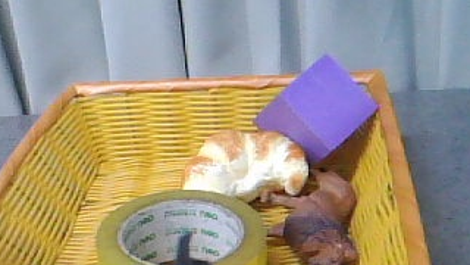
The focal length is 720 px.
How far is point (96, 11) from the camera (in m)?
0.781
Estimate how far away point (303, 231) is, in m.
0.486
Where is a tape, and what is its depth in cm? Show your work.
Location: (137, 236)
Edge pixels: (97, 246), (265, 262)
Apparent size = √((265 - 97)² + (262 - 246)²) = 169 px
Real size ≈ 10.5 cm
Depth = focal length · real size / apparent size = 720 · 10.5 / 169 = 44.7 cm
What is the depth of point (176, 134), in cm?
64.4
